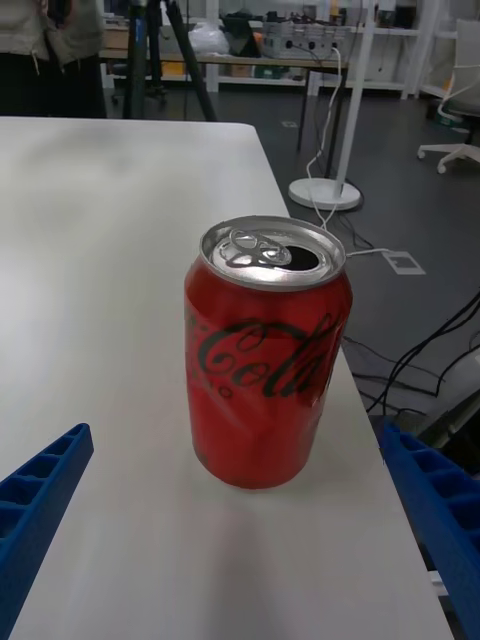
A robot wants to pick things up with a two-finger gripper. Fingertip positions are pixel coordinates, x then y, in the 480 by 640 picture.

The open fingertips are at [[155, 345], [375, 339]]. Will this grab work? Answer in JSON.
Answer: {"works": true}

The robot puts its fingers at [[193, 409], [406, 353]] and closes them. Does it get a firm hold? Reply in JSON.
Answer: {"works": false, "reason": "slips"}

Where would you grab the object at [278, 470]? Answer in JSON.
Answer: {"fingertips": [[163, 306], [368, 324]]}

